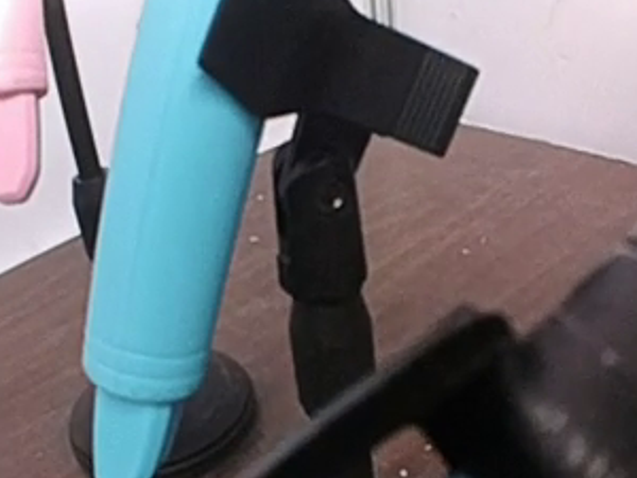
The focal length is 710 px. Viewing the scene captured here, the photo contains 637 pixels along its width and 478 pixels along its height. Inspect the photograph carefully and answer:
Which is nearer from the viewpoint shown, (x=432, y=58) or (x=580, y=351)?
(x=580, y=351)

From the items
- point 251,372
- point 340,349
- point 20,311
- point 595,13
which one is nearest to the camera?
point 340,349

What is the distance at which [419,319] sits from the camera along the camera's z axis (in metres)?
0.455

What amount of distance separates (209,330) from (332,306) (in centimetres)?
3.9

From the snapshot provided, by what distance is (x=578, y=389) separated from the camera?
5.3 cm

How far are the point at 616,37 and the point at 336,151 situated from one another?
63.1cm

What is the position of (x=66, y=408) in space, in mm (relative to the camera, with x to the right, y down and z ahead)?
(-156, 101, 413)

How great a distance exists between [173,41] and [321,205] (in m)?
0.059

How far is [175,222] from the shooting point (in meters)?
0.152

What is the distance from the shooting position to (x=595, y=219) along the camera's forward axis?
1.817 feet

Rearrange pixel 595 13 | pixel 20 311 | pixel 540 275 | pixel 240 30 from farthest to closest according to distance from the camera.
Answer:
pixel 595 13, pixel 20 311, pixel 540 275, pixel 240 30

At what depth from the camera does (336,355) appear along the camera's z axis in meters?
0.200

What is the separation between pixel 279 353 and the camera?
0.437 meters

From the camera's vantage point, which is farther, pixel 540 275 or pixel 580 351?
pixel 540 275

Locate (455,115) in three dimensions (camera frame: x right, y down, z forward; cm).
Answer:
(3.4, -3.1, 17.7)

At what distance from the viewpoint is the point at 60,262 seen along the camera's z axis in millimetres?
601

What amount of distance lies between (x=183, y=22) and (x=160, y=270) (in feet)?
0.176

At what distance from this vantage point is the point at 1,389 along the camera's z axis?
43.9 cm

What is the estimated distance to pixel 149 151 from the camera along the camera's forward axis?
0.484 ft

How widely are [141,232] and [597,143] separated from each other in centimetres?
70.4

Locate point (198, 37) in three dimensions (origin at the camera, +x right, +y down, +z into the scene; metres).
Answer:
(-0.024, -0.041, 0.139)

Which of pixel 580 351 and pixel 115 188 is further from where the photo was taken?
pixel 115 188

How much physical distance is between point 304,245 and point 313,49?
0.054 meters
